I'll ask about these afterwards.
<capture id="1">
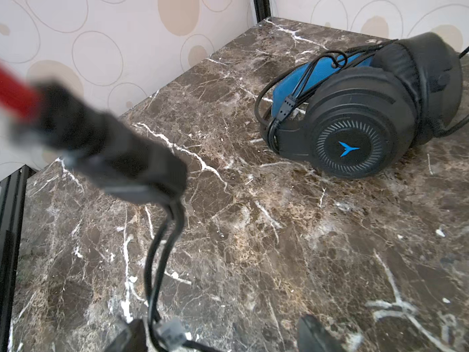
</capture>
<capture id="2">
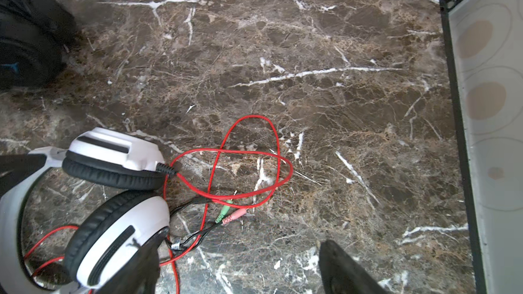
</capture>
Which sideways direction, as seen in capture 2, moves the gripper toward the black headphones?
left

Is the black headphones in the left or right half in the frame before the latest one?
right

